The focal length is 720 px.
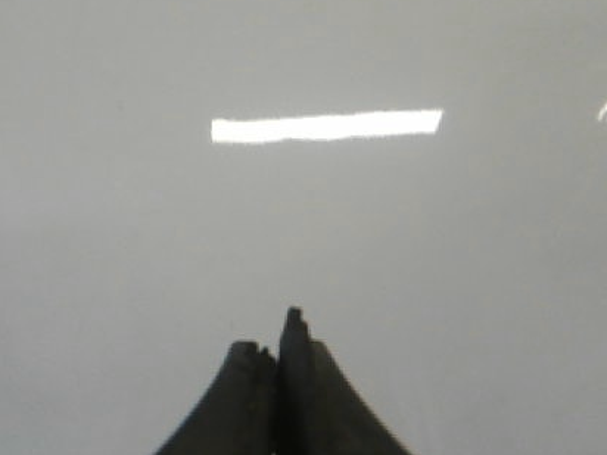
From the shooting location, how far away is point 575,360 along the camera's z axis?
0.401 meters

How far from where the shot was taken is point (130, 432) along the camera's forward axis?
0.361 m

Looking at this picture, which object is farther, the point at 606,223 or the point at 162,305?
the point at 606,223

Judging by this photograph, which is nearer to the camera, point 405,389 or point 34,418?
point 34,418

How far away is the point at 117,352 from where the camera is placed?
0.358 meters

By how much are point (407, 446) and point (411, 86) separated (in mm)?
191

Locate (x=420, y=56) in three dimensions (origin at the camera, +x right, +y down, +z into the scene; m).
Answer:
(0.061, -0.089, 0.380)

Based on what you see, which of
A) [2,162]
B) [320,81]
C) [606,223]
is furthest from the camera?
[606,223]

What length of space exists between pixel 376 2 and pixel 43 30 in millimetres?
167

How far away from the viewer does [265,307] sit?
371 mm

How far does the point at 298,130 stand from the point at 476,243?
0.113 m

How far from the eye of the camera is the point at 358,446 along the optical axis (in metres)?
0.087

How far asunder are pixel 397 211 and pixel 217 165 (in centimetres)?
9.7

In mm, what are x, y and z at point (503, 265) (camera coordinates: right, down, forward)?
(107, 21, 392)

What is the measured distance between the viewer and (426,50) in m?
0.380

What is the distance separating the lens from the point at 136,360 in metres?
0.360

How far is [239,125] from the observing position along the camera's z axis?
365 millimetres

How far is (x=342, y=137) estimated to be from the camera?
0.374m

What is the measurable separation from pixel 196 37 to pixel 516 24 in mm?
168

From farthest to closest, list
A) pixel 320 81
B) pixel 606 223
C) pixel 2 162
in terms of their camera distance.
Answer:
pixel 606 223
pixel 320 81
pixel 2 162

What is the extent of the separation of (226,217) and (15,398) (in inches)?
5.32

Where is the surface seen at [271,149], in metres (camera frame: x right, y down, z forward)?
(-0.016, -0.040, 0.368)
